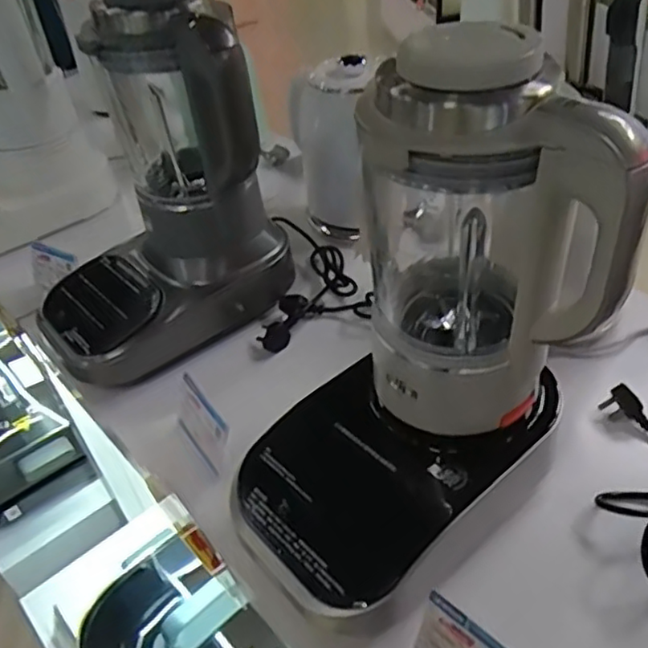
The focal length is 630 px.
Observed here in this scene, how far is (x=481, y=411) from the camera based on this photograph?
0.495 metres

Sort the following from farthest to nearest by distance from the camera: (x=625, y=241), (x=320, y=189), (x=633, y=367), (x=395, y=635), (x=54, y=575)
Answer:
1. (x=54, y=575)
2. (x=320, y=189)
3. (x=633, y=367)
4. (x=395, y=635)
5. (x=625, y=241)

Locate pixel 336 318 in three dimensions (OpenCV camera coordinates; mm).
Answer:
(16, -7, 797)

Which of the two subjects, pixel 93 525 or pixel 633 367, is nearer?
pixel 633 367

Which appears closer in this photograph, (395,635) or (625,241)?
(625,241)

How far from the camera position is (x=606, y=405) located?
0.632 metres

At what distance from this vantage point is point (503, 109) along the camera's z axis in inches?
14.72

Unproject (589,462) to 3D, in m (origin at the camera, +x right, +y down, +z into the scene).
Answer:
(0.261, 0.136, 0.600)

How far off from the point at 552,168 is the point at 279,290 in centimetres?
48.2

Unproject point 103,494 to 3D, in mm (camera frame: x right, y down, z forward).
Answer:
(-399, 310, 1181)

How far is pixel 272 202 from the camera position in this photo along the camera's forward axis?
40.84 inches

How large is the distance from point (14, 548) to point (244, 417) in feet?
2.035

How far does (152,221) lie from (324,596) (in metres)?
0.473

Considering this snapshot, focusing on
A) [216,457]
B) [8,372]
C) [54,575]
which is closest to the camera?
[216,457]

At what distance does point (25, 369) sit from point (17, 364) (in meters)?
0.016

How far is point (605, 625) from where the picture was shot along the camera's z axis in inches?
19.11

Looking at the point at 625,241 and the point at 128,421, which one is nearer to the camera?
the point at 625,241

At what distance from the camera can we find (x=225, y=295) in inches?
29.59

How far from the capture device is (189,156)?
2.575 ft

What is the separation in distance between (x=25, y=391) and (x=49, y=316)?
46.1 cm

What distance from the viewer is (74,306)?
77.9 centimetres

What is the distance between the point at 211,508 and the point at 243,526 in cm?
8.6

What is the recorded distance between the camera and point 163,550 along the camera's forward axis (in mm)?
910
